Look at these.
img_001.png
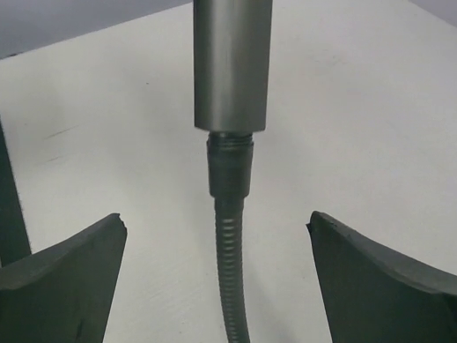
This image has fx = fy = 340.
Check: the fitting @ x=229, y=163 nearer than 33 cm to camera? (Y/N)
Y.

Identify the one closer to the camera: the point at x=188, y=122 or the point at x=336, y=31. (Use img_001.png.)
The point at x=188, y=122.

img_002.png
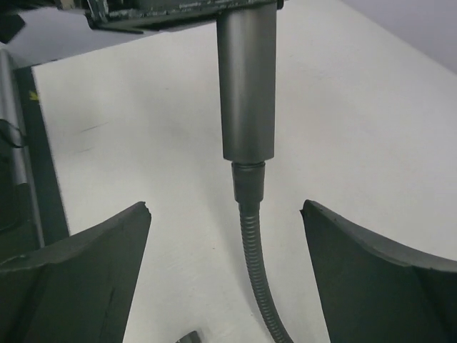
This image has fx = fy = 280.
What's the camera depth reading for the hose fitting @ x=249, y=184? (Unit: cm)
About 17.3 cm.

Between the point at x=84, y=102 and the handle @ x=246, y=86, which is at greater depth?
The point at x=84, y=102.

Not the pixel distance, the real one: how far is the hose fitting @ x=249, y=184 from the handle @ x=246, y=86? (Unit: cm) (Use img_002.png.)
About 5.9 cm.

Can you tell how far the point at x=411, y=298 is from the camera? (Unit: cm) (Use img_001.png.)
About 7.1 cm.

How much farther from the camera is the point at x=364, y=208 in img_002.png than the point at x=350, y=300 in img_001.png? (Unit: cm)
25.7 cm.

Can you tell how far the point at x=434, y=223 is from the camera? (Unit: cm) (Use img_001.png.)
About 35.9 cm.

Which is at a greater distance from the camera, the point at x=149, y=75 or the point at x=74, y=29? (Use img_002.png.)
The point at x=74, y=29.

